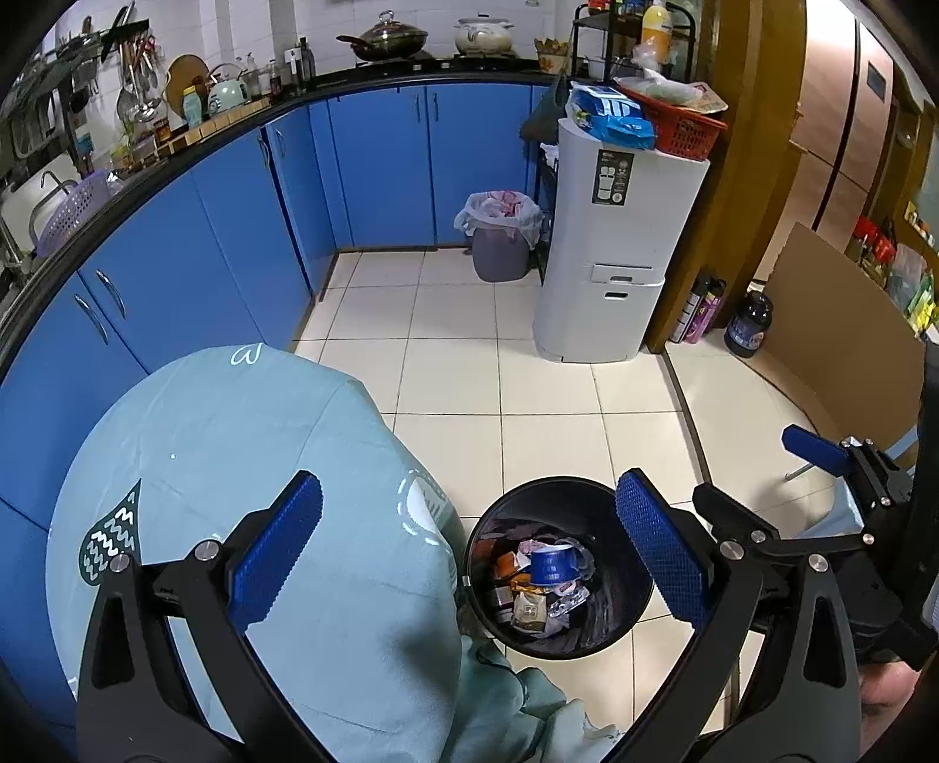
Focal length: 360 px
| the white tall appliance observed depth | 81 centimeters |
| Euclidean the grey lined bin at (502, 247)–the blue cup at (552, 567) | 108 centimeters |
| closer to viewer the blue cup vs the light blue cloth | the light blue cloth |
